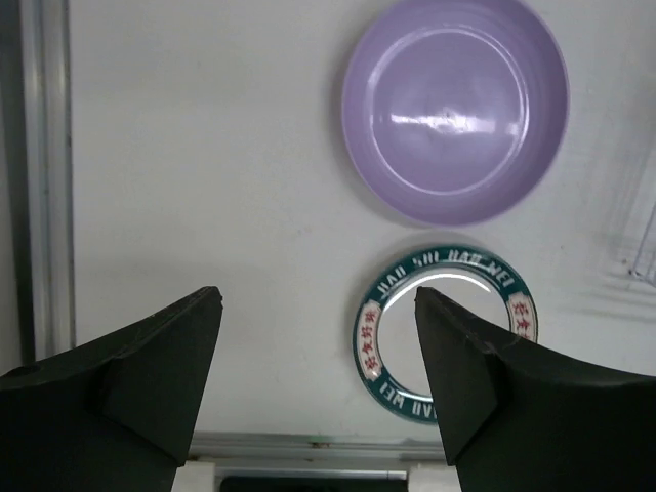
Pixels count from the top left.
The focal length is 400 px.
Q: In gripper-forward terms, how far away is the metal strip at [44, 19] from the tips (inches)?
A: Around 10.7 in
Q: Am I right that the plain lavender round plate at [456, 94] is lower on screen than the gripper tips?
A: No
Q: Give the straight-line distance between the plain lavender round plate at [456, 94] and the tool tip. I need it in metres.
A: Around 0.282 m
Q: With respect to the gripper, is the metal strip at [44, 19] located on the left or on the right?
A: Left
